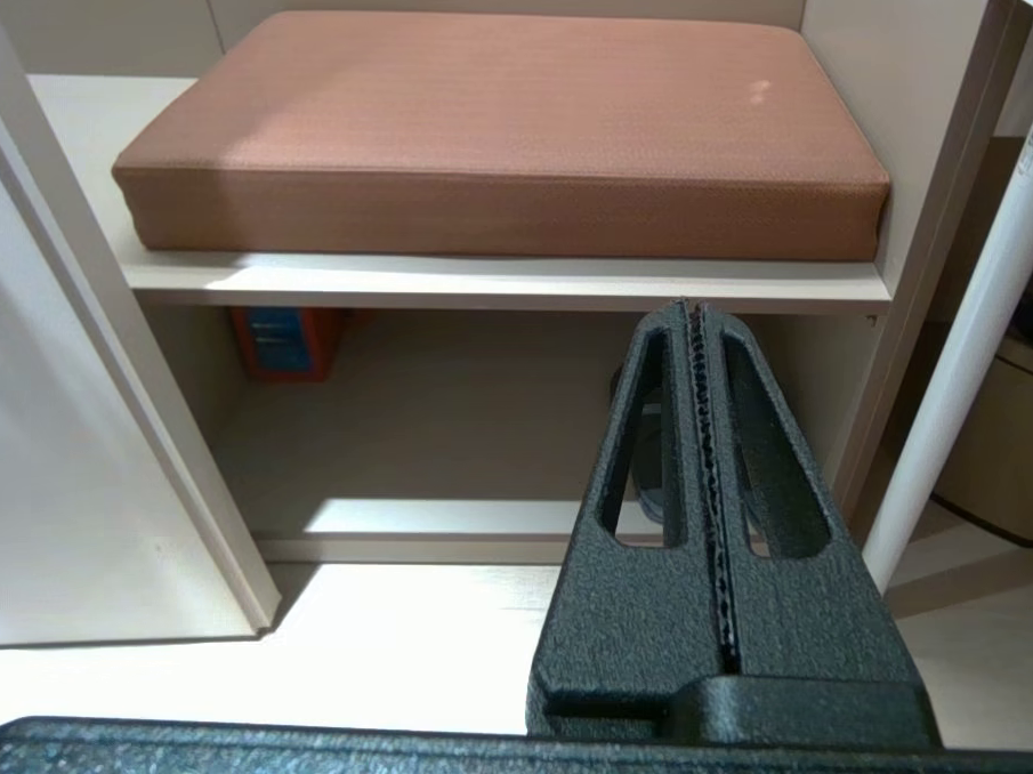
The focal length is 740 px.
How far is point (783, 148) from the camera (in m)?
0.656
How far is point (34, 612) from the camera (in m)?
0.765
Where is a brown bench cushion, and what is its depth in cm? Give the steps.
Position in the image: (410, 132)
Edge pixels: (146, 128), (865, 141)
Span in pixels = √((865 − 146)² + (141 − 128)²) = 719 px
True span ≈ 64.5 cm
Distance from the camera = focal length × true span ÷ span in pixels = 740 × 64.5 ÷ 719 = 66.4 cm
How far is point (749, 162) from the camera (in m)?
0.639
